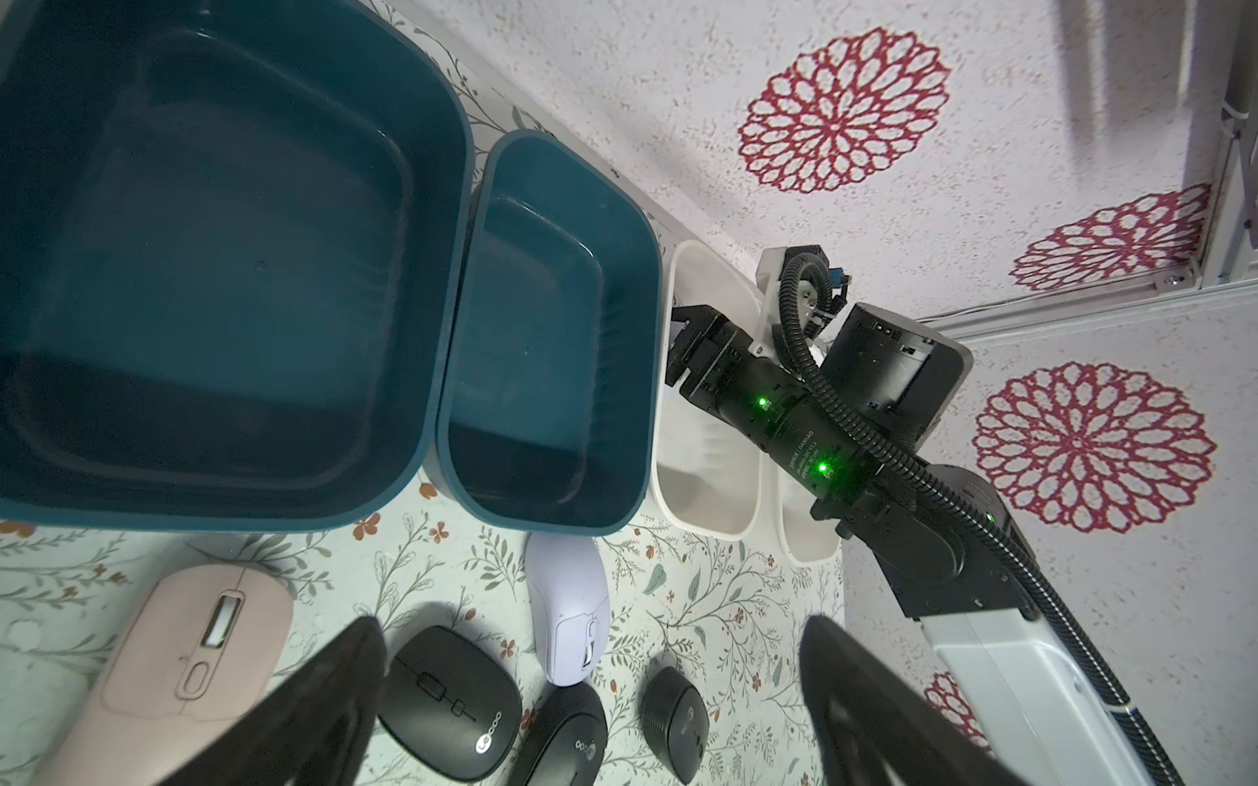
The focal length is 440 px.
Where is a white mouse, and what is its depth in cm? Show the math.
Position in the image: (565, 577)
Edges: (533, 612), (609, 600)
Size in the image = √((609 − 533)² + (612 − 600)²) = 77 px
True size ≈ 5.5 cm
Depth = focal length × true size / size in the image = 440 × 5.5 / 77 = 31.4 cm
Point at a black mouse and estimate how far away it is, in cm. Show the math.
Position in the image: (675, 713)
Edges: (645, 690), (703, 750)
Size in the image = √((703 − 645)² + (750 − 690)²) = 83 px
True size ≈ 7.5 cm
Depth = focal length × true size / size in the image = 440 × 7.5 / 83 = 39.8 cm
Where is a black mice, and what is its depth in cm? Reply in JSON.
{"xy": [452, 697], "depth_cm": 25.0}
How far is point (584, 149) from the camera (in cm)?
44.5
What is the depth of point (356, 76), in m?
0.262
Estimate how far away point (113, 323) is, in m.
0.201
